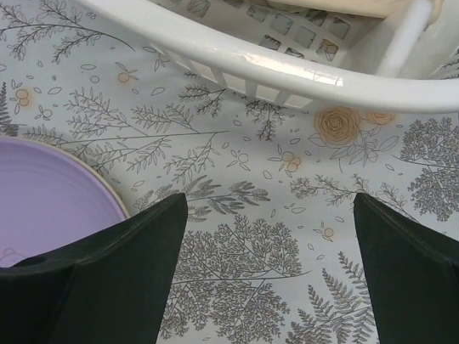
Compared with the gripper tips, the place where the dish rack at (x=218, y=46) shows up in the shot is higher.
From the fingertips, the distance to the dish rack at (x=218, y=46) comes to 7.0 centimetres.
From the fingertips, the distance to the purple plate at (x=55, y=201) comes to 18.5 centimetres.
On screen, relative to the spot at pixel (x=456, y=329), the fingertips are higher.
